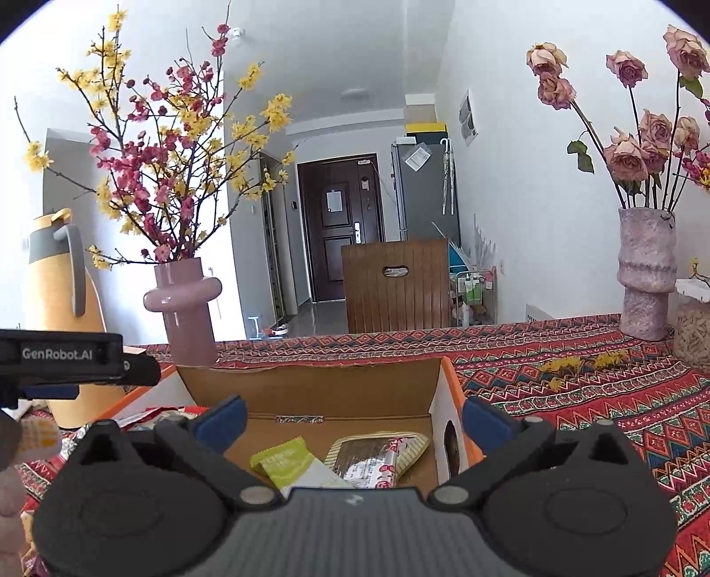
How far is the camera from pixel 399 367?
0.33 meters

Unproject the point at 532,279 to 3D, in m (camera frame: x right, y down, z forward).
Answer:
(0.802, -0.186, 1.343)

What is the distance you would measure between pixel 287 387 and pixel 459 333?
0.38m

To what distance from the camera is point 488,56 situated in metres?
1.22

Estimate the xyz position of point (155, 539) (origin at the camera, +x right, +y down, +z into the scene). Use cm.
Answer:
(-3.2, 3.5, 3.7)

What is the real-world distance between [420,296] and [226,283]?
2.11m

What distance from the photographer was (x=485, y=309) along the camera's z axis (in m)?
1.96

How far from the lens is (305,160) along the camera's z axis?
4152 millimetres

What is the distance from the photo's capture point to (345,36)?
6.434ft

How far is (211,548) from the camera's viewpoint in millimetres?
39

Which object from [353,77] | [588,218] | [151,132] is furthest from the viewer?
[353,77]

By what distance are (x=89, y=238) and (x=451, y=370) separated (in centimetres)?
407.0

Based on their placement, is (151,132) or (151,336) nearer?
(151,132)

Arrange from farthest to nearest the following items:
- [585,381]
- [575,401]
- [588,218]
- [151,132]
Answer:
[151,132] > [588,218] > [585,381] > [575,401]

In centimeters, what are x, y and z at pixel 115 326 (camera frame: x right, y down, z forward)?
(-270.7, 6.3, 301.2)

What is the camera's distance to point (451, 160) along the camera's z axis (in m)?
2.69

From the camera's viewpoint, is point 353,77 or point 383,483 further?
point 353,77

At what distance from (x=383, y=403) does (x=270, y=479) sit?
0.497ft

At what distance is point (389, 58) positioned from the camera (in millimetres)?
2332

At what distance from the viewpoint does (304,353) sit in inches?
23.34

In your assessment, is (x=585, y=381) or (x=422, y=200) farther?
(x=422, y=200)

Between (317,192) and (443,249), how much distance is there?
12.602ft

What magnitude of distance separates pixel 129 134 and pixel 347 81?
2.36 meters
